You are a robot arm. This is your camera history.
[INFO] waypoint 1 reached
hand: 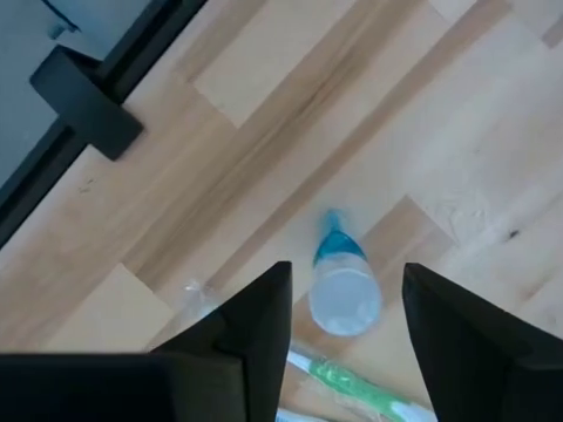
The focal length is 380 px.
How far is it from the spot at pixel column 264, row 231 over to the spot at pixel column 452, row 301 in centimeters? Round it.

roughly 14 cm

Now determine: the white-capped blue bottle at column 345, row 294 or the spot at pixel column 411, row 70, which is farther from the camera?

the spot at pixel column 411, row 70

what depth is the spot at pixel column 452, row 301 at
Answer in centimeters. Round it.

roughly 8 cm

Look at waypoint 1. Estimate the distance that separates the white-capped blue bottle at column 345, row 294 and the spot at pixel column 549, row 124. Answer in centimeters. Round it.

roughly 15 cm

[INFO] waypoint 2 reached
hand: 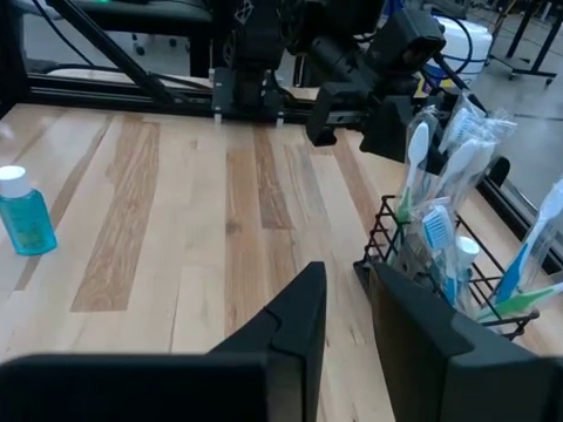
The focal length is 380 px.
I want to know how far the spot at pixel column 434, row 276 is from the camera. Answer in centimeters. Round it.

roughly 28 cm

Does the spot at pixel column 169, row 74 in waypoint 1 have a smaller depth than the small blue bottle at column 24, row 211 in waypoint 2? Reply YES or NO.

YES

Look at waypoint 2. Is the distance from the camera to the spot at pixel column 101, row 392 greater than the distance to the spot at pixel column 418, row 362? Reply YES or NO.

NO

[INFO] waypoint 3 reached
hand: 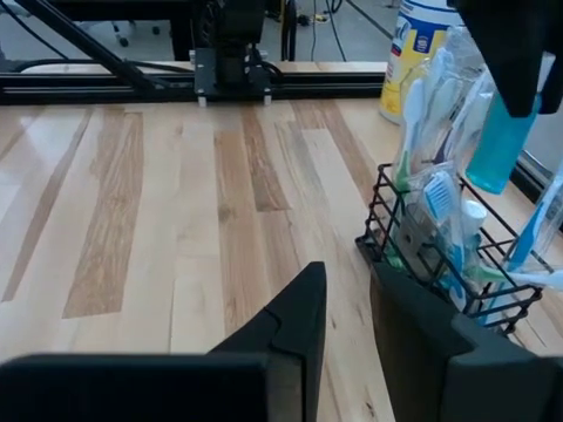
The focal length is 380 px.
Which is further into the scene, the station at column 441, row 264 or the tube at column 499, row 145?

the station

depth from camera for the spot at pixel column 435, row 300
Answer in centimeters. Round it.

roughly 8 cm

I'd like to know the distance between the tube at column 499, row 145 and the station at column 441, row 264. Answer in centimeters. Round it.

roughly 9 cm

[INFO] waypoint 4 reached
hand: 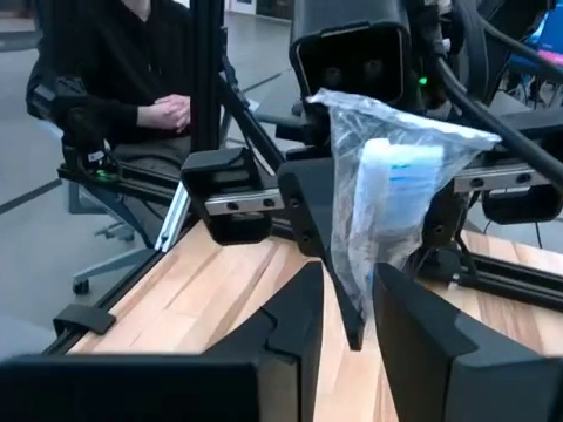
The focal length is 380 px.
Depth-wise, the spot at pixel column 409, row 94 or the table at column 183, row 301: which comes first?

the spot at pixel column 409, row 94

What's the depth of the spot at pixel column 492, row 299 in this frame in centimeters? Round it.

roughly 54 cm

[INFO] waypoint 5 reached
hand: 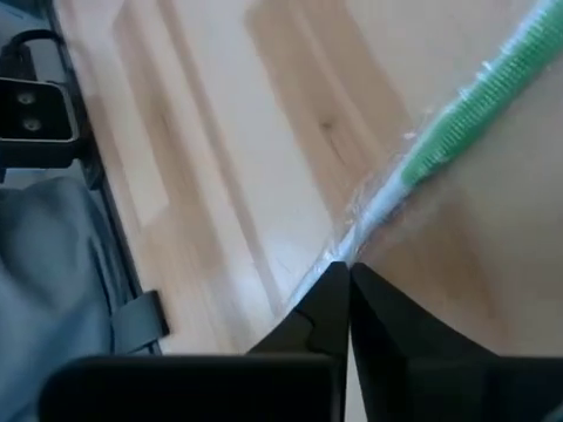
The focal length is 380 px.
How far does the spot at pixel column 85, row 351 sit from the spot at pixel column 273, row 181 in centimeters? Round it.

roughly 64 cm

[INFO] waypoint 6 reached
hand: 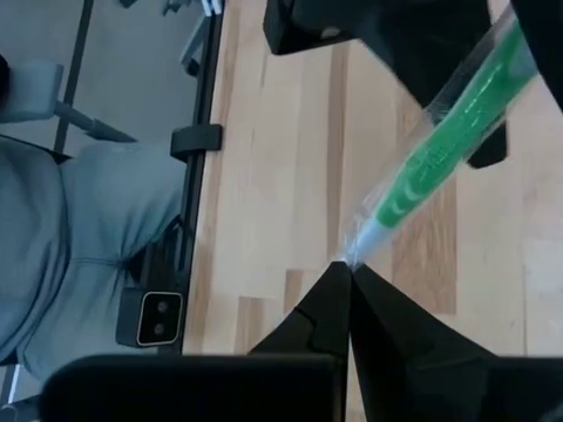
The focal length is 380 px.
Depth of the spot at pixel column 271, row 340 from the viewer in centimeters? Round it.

roughly 6 cm

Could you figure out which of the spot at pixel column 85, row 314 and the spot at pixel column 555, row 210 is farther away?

the spot at pixel column 85, row 314

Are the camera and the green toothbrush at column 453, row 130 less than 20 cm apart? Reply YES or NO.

YES

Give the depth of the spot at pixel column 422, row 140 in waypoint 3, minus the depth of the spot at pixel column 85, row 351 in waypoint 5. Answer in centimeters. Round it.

-37 cm

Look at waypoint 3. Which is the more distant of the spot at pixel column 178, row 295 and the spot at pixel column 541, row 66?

the spot at pixel column 178, row 295

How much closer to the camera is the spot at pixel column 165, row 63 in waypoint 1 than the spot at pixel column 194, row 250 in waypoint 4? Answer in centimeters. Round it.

38 cm

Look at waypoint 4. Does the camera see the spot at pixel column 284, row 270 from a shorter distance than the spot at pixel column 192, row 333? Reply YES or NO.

NO

